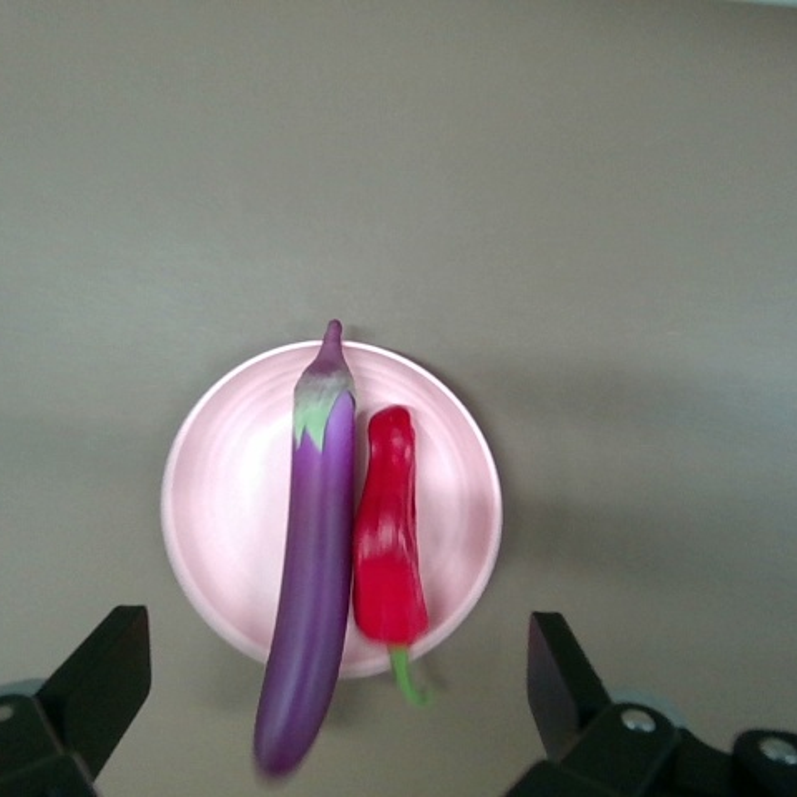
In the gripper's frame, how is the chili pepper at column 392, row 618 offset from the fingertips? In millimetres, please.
17 mm to the right; 71 mm down; 184 mm forward

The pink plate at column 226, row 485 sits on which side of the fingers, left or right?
Left

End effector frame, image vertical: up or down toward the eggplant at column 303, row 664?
Down

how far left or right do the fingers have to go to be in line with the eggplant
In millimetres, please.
31 mm to the left

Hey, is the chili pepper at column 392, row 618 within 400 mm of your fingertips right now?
Yes

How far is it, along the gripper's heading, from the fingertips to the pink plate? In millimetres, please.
Around 235 mm

